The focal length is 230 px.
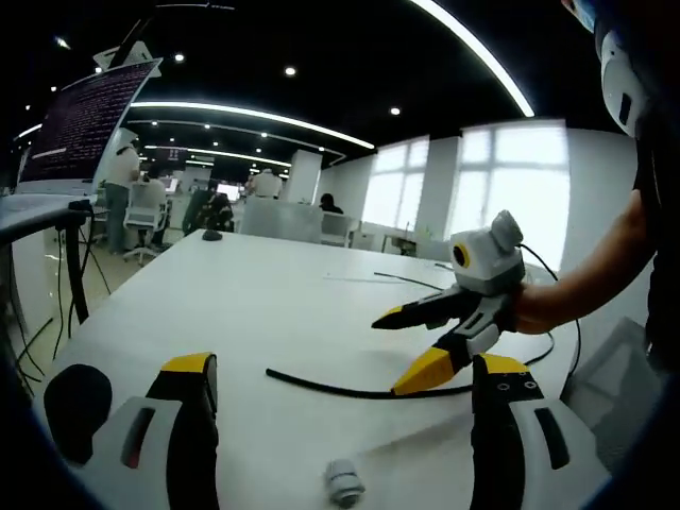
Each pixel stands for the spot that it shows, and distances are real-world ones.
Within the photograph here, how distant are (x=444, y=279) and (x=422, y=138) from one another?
352.1 centimetres

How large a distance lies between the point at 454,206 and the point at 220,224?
3029 mm

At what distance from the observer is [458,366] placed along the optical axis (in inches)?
5.66

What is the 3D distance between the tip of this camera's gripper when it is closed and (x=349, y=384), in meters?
0.131

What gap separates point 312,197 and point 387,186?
248.1 centimetres

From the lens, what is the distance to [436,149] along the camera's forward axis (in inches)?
125.26

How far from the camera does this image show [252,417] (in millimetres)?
144

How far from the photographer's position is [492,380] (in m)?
0.068

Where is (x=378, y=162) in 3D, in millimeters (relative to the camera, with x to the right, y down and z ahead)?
(778, -2118, 4678)

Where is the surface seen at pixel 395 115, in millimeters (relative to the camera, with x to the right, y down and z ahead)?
(959, -2618, 3495)

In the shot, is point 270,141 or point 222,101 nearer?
point 222,101

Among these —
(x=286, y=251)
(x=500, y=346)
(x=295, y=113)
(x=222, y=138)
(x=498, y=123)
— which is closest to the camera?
(x=500, y=346)

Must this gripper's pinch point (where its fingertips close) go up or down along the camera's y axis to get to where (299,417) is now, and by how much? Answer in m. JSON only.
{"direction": "down", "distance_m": 0.082}

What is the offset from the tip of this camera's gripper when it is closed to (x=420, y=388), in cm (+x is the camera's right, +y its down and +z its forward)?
(5.4, 4.0, 2.6)

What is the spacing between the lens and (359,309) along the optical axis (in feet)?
1.437

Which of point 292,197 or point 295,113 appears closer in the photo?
point 295,113

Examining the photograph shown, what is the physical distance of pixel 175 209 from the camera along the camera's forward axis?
3.012 metres

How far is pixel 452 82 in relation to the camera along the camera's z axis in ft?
6.685

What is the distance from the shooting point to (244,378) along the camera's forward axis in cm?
18.8

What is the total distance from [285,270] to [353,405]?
1.530 feet

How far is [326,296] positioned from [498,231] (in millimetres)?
366

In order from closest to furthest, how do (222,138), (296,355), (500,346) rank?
(296,355) < (500,346) < (222,138)

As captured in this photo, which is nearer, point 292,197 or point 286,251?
point 286,251

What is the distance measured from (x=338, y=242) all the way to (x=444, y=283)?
2.464 metres

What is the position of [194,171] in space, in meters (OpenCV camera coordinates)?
(-3.870, -2.218, 4.616)

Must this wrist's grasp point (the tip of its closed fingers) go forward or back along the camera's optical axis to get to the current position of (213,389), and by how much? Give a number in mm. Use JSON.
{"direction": "back", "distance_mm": 36}

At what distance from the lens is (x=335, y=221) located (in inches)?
125.85
